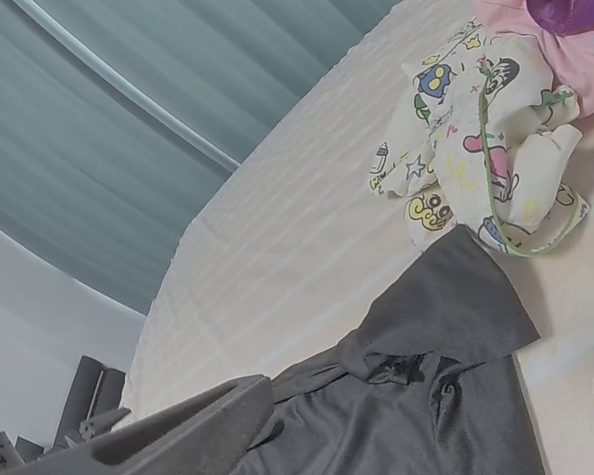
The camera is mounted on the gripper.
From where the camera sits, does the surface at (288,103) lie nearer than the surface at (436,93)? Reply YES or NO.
NO

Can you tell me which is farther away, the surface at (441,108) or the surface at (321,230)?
The surface at (321,230) is the more distant one.

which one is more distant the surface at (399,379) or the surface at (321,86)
It's the surface at (321,86).

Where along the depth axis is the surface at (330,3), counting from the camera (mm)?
Maybe 1232 mm.

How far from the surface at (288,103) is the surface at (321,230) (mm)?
It's about 1197 mm.

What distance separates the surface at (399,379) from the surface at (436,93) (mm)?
Straight line: 260 mm.

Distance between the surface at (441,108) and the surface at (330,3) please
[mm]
Around 1253 mm, point to point.

